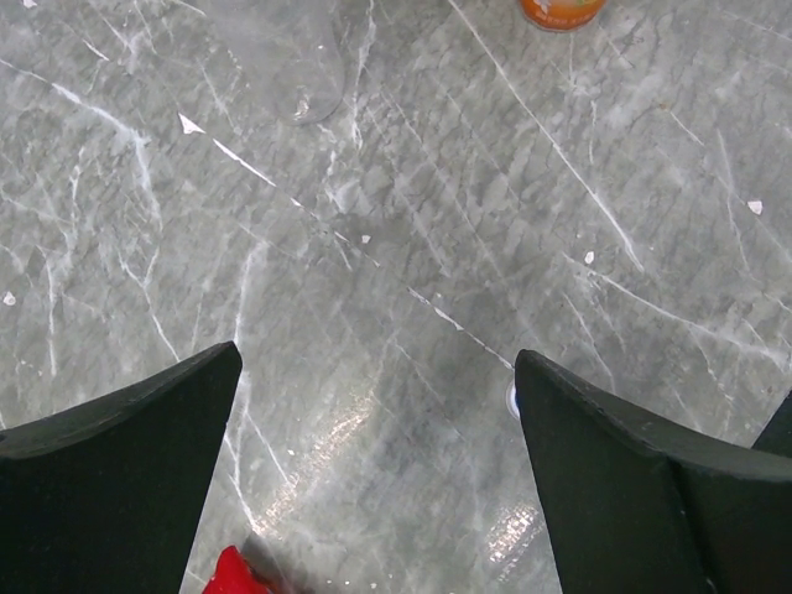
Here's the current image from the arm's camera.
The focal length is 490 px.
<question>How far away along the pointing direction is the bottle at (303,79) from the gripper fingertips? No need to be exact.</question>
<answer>Estimated 0.26 metres.</answer>
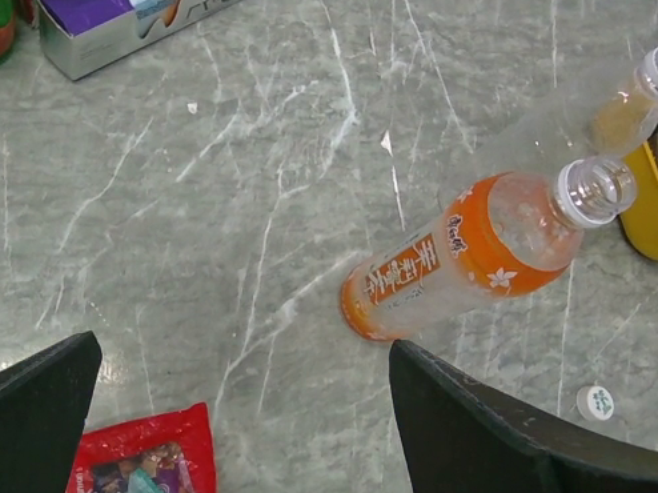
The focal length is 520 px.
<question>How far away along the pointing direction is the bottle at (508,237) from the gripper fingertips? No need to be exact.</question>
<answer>Estimated 0.10 metres.</answer>
